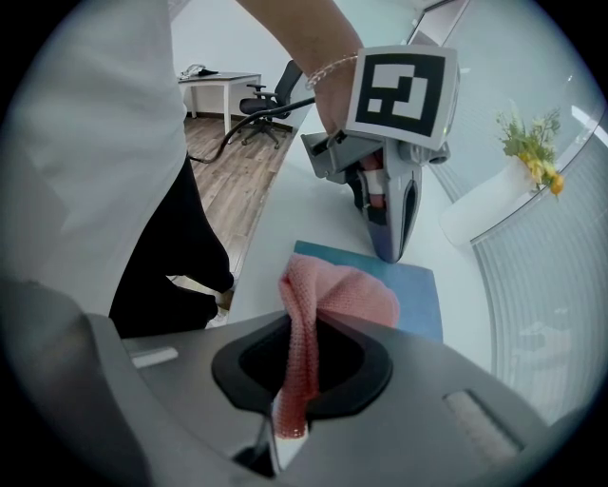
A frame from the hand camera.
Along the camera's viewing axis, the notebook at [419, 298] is 149 millimetres out.
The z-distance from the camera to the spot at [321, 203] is 191 millimetres.
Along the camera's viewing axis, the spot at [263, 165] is 1461 millimetres out.
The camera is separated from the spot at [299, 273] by 101 millimetres.
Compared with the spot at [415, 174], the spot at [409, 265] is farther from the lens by 50 millimetres.
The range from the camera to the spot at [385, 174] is 90 millimetres.
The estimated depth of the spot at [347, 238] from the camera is 173 millimetres.
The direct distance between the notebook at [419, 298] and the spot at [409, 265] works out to 46 millimetres.
